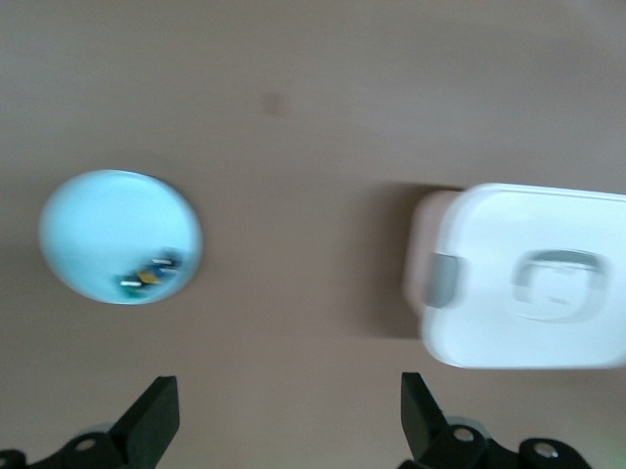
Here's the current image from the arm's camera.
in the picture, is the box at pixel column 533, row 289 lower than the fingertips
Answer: No.
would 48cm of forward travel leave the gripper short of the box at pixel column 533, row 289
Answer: No.
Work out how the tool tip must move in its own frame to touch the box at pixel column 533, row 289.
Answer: 28.0cm right / 2.8cm down / 30.2cm forward.
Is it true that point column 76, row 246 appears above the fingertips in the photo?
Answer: Yes.
